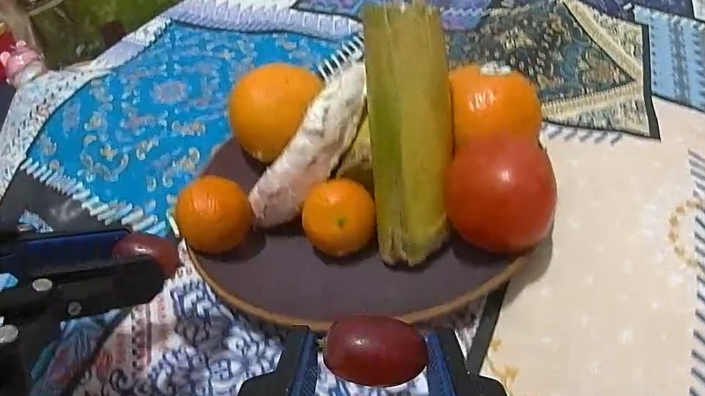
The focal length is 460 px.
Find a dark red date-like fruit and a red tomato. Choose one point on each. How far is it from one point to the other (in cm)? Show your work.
Dark red date-like fruit: pixel (366, 350), depth: about 11.3 cm
Red tomato: pixel (500, 181), depth: about 17.1 cm
Offset in the image plane: about 7.2 cm
Depth offset = 17.1 - 11.3 = 5.8 cm
Distance = sqrt(offset in the image plane^2 + depth offset^2) = sqrt(7.2^2 + 5.8^2) = 9.2 cm
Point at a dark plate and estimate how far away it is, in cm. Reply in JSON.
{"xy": [276, 277], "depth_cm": 20.9}
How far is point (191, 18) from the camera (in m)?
0.456
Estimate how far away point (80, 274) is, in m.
0.127
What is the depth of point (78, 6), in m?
1.106
